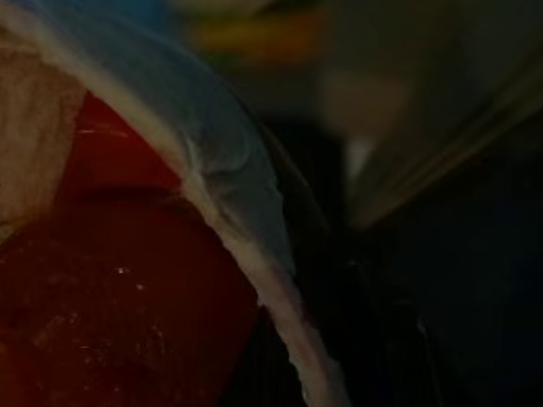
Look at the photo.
<question>Work out how far the spot at <10, 304> is from the camera's viewpoint. Write numbers in words.</question>
<answer>One hundred seventeen millimetres.</answer>
<question>Range to the spot at <40, 364>? Write numbers in words.</question>
<answer>One hundred fourteen millimetres.</answer>
<question>Is the spot at <190, 142> or the spot at <19, 273> the nearer one?</question>
<answer>The spot at <190, 142>.</answer>
<question>Any idea how far the spot at <19, 273> is from the spot at <23, 375>? Write numbers in words.</question>
<answer>Eighteen millimetres.</answer>
